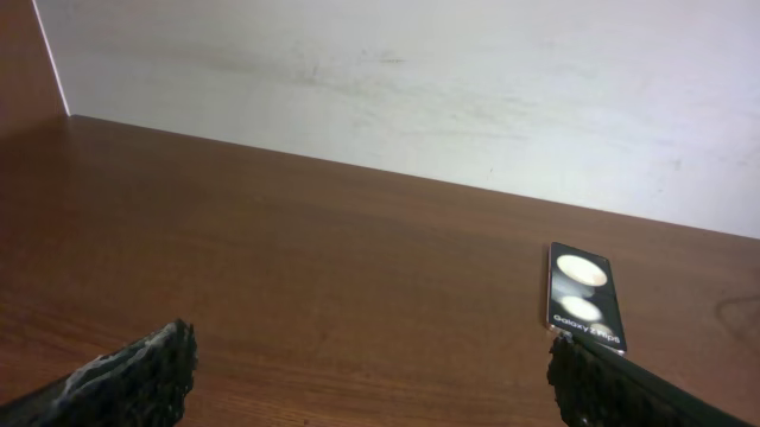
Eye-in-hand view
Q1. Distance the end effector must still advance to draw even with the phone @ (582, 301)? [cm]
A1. Close to 24.5 cm.

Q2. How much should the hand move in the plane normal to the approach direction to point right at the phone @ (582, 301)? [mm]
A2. It's 208 mm to the right and 184 mm down.

